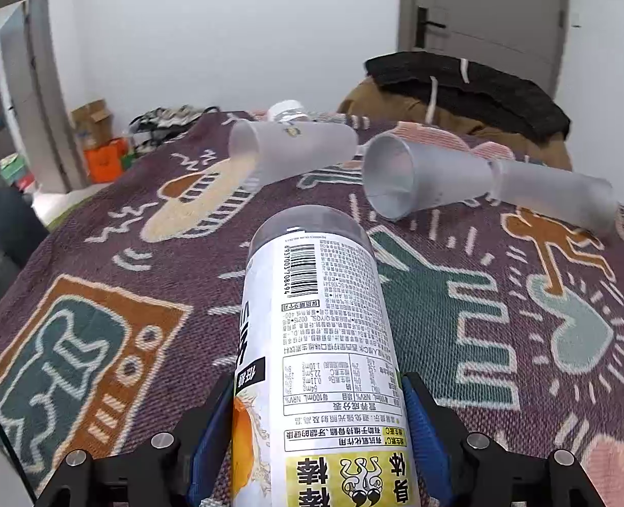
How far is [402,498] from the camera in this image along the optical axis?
62 millimetres

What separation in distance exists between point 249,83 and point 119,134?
3.905 ft

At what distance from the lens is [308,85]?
157.0 cm

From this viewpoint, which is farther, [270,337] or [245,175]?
[245,175]

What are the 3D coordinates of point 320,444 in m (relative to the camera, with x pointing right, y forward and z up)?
(0.002, 0.069, -0.048)

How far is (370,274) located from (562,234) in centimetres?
35.1

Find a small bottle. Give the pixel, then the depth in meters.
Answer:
(288, 111), 0.411 meters

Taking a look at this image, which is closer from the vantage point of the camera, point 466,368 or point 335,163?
point 466,368

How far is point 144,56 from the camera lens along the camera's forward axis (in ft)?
5.157

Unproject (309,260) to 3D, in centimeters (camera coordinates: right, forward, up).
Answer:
(-0.1, 11.1, -0.3)

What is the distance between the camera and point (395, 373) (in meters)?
0.094

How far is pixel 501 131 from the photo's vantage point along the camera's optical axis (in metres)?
0.546

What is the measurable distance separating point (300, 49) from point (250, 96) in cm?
41.7

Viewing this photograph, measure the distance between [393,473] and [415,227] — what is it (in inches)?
10.38

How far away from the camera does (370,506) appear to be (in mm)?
58

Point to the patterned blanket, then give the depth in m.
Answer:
(83, 315), 0.217 m

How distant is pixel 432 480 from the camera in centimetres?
6.3

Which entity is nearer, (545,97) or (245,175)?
(245,175)

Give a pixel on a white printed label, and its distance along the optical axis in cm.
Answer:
(321, 356), 8.7 cm

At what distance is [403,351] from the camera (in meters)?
0.194
